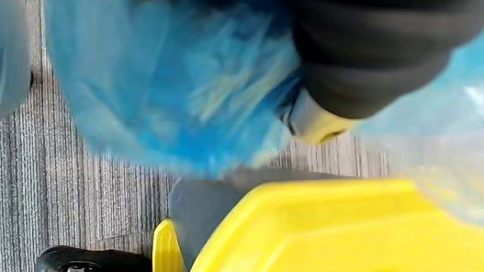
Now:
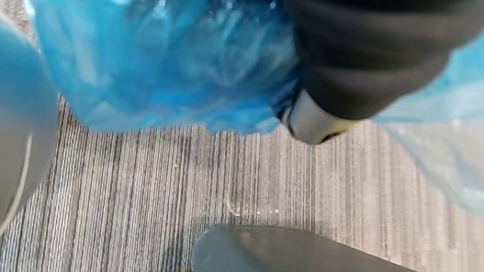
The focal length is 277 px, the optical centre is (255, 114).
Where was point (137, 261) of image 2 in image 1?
[115, 210]
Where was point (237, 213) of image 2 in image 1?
hidden
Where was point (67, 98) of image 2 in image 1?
moved
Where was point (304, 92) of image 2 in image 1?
on the gripper
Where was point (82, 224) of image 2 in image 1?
[52, 180]
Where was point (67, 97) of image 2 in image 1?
moved
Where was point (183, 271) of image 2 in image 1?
[163, 216]
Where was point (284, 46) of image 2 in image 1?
moved
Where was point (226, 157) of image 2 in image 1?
hidden
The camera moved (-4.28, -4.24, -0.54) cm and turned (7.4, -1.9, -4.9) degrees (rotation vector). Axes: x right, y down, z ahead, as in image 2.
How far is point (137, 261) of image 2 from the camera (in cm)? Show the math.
In image 1: (115, 210)
Lens distortion: small
With the camera's turn undone = (115, 210) rotated by (-7.4, 1.9, 4.9) degrees = (110, 237)
Shift in x = 110 - 137 = -27 px
Pixels from centre = 110 - 255 = -145 px
Depth = (focal length * move right - pixels from centre * move ahead) / shift = (277 * (-4.28) - (-145) * (-0.54)) / (-27) = (-1185.56 - 78.3) / (-27) = -1263.86 / (-27) = 46.8 cm
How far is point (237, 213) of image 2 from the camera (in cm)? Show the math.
In image 1: hidden, so can't triangulate
Depth ≈ 55.7 cm
